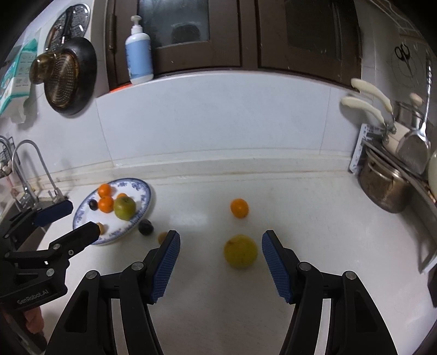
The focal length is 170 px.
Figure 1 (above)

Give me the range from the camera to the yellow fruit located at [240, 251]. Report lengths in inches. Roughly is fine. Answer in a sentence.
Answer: From where the picture was taken, the yellow fruit located at [240, 251] is about 8 inches away.
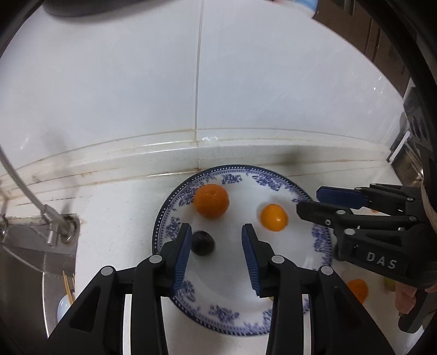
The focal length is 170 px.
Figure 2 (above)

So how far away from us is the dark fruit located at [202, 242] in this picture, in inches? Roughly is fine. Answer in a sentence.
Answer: The z-distance from the camera to the dark fruit located at [202, 242] is 6 inches.
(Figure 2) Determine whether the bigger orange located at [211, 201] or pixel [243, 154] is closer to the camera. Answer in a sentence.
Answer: Comparing how far the bigger orange located at [211, 201] and pixel [243, 154] are from the camera, the nearer is the bigger orange located at [211, 201].
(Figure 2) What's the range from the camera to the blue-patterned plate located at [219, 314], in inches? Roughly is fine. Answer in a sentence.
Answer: The distance from the camera to the blue-patterned plate located at [219, 314] is 5 inches.
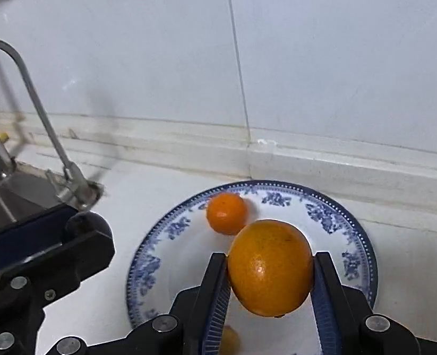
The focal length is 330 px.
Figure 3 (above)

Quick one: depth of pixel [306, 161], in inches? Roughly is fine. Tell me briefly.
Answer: The distance between the lens and pixel [306, 161] is 13 inches.
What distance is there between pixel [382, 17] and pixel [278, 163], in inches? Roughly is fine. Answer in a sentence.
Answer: Measured point to point, pixel [382, 17] and pixel [278, 163] are 7 inches apart.
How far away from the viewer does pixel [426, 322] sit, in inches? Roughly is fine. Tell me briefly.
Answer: Pixel [426, 322] appears at a camera distance of 8 inches.
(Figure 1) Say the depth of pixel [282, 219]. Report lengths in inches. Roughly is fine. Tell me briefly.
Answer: The range from the camera to pixel [282, 219] is 12 inches.
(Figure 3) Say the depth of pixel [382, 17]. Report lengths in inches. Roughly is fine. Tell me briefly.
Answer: The range from the camera to pixel [382, 17] is 8 inches.
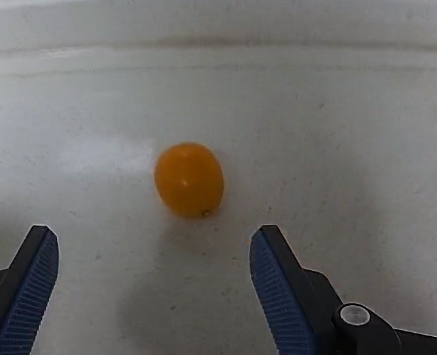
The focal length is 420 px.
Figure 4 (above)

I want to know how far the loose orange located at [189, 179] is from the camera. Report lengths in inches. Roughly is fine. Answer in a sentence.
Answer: The loose orange located at [189, 179] sits 7 inches from the camera.
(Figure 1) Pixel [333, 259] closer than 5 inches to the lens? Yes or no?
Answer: no
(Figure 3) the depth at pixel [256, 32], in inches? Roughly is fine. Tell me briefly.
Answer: The camera is separated from pixel [256, 32] by 11 inches.
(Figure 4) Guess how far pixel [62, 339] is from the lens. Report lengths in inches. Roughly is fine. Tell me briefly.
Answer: The camera's distance to pixel [62, 339] comes out to 6 inches.
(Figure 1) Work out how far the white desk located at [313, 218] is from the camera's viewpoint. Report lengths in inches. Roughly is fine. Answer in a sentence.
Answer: Looking through the camera, the white desk located at [313, 218] is about 12 inches away.
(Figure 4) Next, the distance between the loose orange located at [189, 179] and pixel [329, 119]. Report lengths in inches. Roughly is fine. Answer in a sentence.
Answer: The 3D distance between the loose orange located at [189, 179] and pixel [329, 119] comes to 4 inches.
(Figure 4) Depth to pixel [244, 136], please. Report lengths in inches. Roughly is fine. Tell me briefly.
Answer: The distance from the camera to pixel [244, 136] is 10 inches.
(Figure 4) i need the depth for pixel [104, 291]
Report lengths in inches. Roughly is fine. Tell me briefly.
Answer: The depth of pixel [104, 291] is 7 inches.
